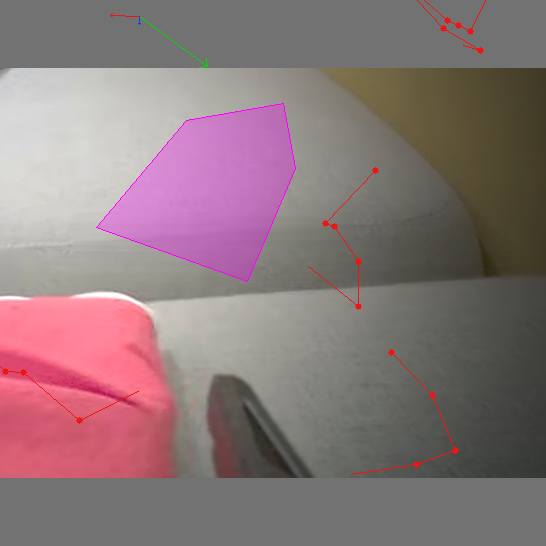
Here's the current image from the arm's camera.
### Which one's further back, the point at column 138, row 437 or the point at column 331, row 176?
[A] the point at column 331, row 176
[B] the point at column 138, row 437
A

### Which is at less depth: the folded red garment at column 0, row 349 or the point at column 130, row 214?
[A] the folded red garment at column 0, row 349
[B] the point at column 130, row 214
A

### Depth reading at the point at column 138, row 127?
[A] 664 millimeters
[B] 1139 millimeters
A

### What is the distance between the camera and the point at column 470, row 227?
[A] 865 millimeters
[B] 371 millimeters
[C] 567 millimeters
C

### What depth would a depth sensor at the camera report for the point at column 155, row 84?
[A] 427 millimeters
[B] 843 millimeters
B

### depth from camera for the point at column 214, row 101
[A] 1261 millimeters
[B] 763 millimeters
B

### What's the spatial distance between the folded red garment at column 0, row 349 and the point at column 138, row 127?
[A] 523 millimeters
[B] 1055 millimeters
A

